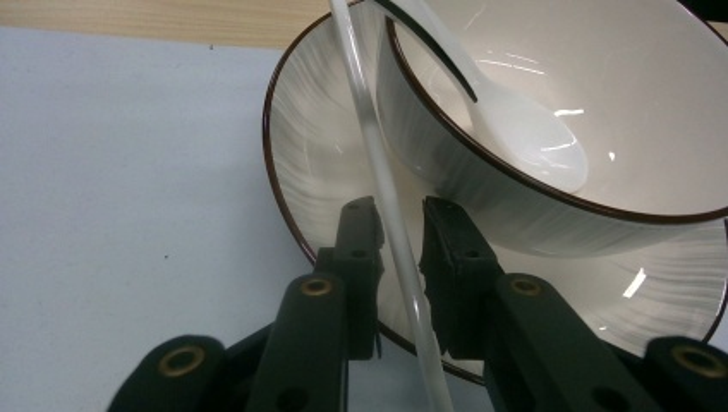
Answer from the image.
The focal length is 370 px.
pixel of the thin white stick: column 378, row 155
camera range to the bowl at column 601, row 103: 0.141 meters.
